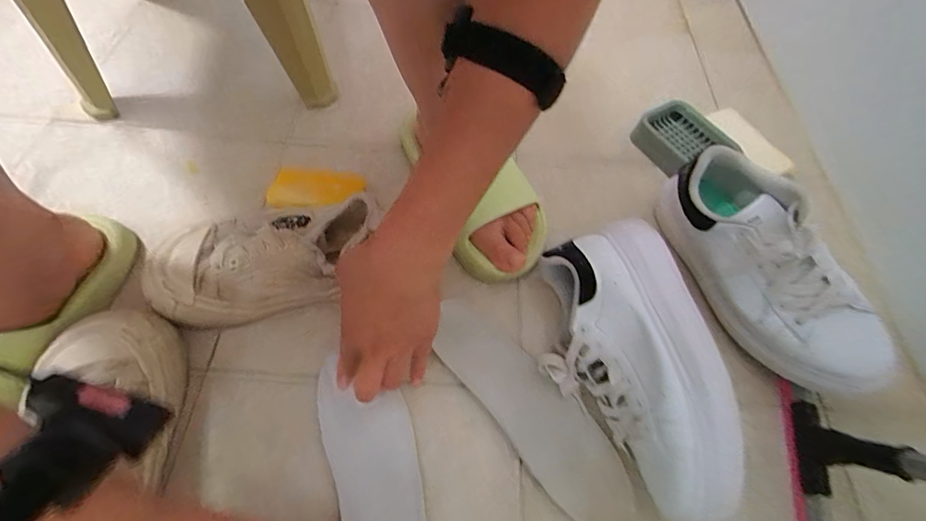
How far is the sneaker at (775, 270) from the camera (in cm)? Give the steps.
Opposite edges: (710, 145), (870, 392)
Real span across the view ≈ 29.3 cm
Apparent span = √((870 - 710)² + (392 - 145)²) = 294 px
Focal length ≈ 410 px
Depth = focal length · real span / apparent span = 410 · 29.3 / 294 = 40.9 cm
